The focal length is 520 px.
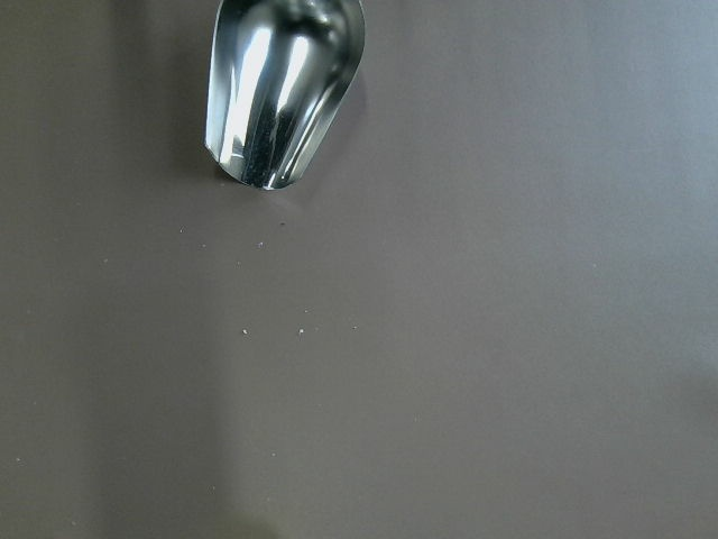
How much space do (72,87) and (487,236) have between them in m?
0.31

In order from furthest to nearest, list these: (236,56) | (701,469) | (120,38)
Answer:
(701,469)
(120,38)
(236,56)

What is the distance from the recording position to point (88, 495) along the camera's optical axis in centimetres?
35.0

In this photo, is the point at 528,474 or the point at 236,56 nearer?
the point at 236,56

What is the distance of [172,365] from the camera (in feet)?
1.17

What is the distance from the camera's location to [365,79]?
0.38 m

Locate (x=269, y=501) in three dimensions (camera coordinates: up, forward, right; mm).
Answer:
(-162, 360, -63)

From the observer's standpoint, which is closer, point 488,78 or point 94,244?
point 94,244

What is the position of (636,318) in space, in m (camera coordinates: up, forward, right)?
(-0.038, 0.388, 0.207)

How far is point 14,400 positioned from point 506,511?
35.1 cm

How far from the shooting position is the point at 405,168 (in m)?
0.38

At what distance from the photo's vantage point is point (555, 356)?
382 millimetres

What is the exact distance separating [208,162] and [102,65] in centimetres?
9.9

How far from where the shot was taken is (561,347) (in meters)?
0.38

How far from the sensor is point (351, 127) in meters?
0.37

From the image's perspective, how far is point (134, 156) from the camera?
0.36 metres

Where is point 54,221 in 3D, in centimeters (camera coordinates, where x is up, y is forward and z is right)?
(3.2, 35.5, -21.0)

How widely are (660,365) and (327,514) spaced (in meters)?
0.27

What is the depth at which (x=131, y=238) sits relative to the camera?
0.36m

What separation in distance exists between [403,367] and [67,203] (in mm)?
259

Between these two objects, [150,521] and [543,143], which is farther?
[543,143]

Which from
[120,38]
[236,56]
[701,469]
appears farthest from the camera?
[701,469]

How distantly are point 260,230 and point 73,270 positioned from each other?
129 mm
